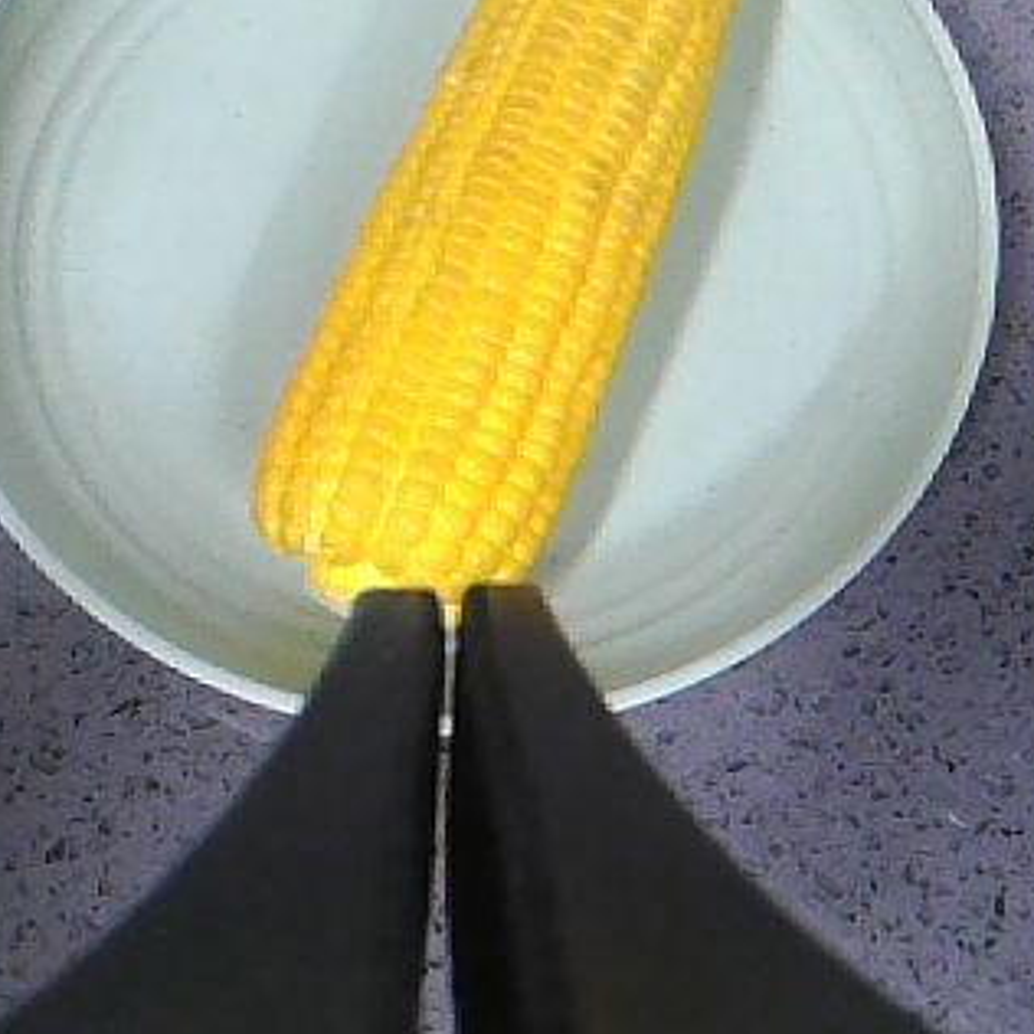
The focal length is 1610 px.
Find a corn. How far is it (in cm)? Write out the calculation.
Location: (436, 410)
Endpoints: (424, 118), (666, 218)
Span in pixels = sqrt((666 - 424)^2 + (218 - 118)^2) = 262 px
Physical span: about 4.5 cm
Distance from the camera = focal length * physical span / span in pixels = 1610 * 4.5 / 262 = 27.7 cm
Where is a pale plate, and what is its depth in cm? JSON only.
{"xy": [181, 89], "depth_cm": 32.4}
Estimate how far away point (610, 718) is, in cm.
9.7
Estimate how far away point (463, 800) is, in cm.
10.1
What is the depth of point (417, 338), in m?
0.26
